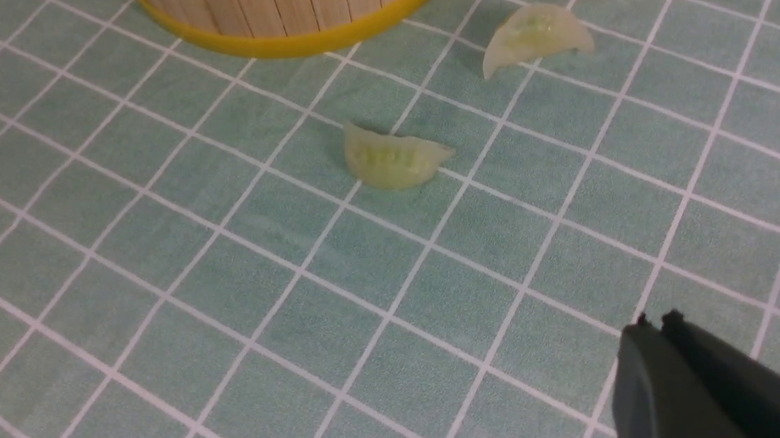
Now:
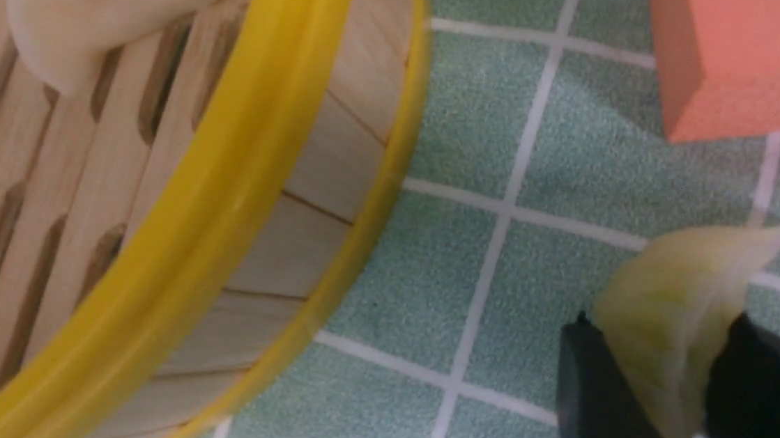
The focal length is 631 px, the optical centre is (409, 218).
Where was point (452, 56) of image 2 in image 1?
out of view
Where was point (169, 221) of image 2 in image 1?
out of view
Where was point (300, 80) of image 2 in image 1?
out of view
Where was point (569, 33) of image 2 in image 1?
out of view
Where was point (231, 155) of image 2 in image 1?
out of view
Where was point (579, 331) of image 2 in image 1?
on the gripper
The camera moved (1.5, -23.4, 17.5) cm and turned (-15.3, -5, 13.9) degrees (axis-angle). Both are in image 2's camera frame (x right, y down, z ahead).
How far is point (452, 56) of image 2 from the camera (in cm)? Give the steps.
In image 1: out of view, so can't triangulate
Depth by eye: about 15.7 cm
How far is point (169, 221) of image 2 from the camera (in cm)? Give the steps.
In image 1: out of view, so can't triangulate
Depth by eye: about 8.8 cm
